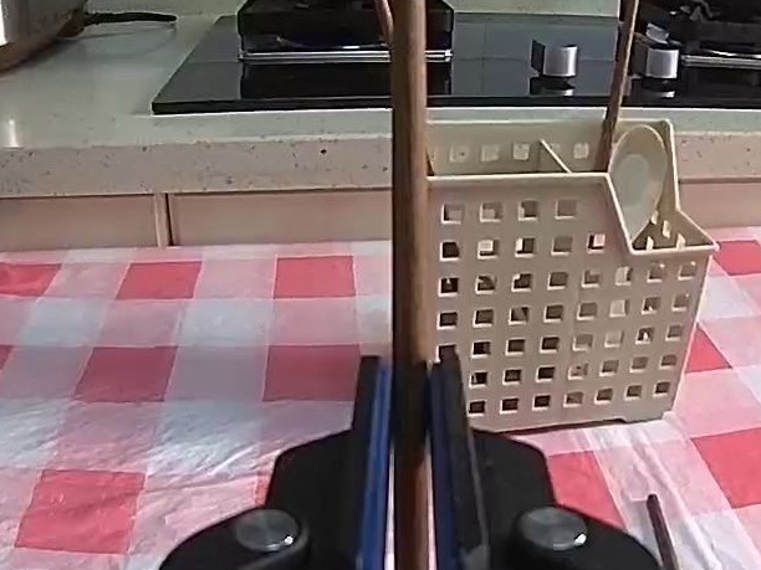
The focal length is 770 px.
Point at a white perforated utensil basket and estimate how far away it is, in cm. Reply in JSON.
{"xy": [570, 327], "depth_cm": 36.6}
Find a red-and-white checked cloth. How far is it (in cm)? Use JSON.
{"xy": [78, 410], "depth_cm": 39.8}
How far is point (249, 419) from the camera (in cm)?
40.3
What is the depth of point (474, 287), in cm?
35.0
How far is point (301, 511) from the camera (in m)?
0.080
